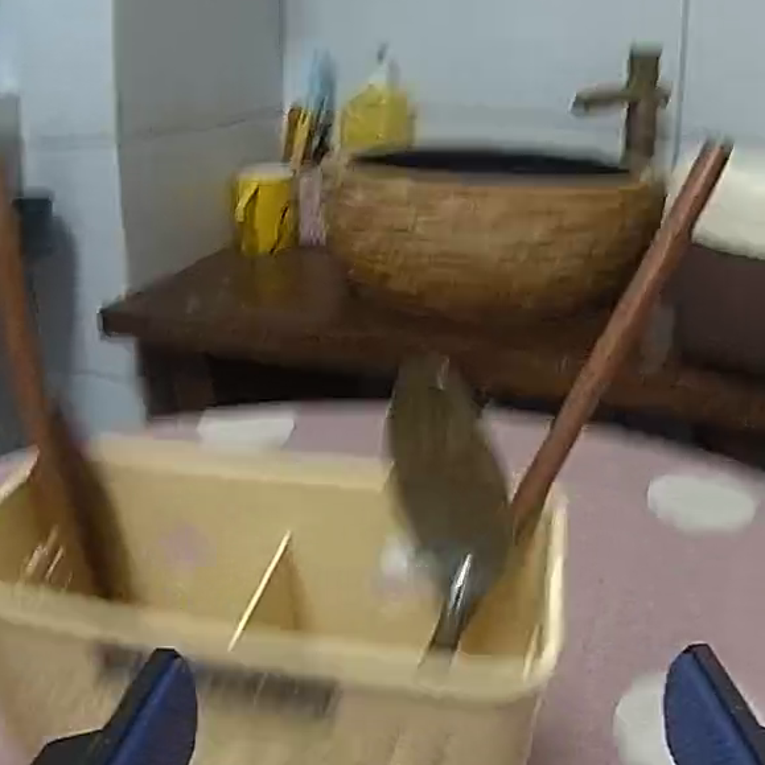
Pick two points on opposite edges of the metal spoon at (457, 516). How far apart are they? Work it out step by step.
Actual size ≈ 5.9 cm
Endpoints: (424, 359), (477, 607)
Size in the image = √((477 − 424)² + (607 − 359)²) = 254 px
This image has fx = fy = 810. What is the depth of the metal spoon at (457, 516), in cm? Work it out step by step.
Depth = focal length × actual size ÷ size in the image = 810 × 5.9 ÷ 254 = 18.8 cm
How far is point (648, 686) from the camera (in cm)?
35.0
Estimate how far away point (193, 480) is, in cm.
21.3
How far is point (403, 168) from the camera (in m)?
0.987
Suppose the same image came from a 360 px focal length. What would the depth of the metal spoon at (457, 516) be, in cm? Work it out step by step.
Depth = focal length × actual size ÷ size in the image = 360 × 5.9 ÷ 254 = 8.4 cm
